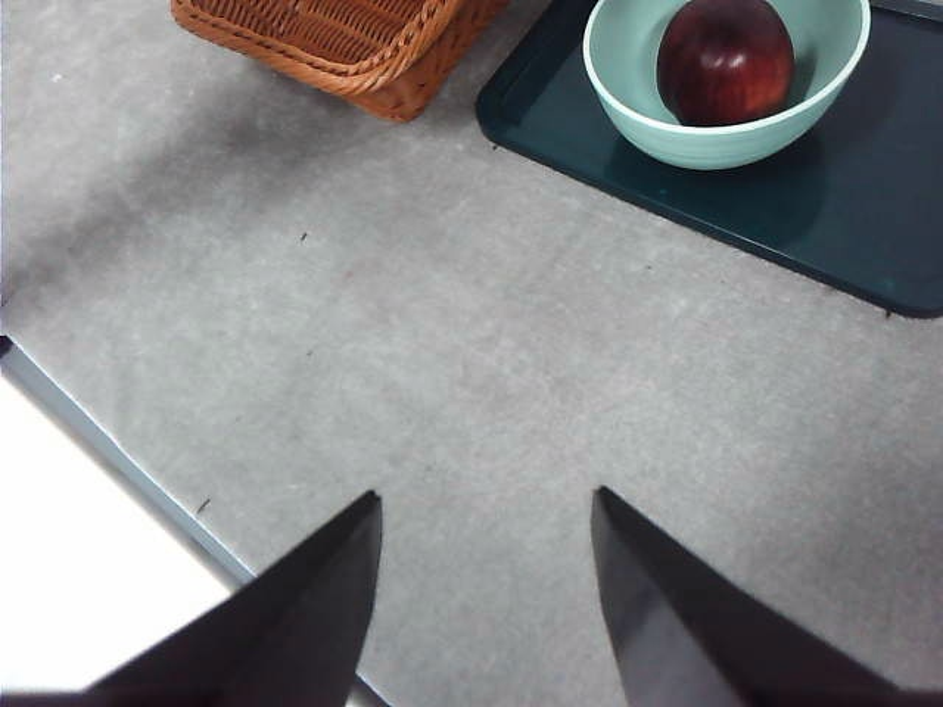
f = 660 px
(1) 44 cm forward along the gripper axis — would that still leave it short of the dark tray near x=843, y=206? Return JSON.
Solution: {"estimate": false}
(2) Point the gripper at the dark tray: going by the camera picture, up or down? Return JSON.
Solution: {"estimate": "up"}
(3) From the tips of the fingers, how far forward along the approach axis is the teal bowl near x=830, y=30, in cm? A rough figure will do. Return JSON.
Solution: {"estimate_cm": 23}
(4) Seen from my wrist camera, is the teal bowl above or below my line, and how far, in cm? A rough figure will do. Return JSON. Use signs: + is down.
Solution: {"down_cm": -10}
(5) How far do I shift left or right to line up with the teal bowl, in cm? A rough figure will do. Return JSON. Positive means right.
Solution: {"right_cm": 16}
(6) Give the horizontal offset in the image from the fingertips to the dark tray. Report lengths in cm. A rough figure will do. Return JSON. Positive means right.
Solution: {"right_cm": 16}
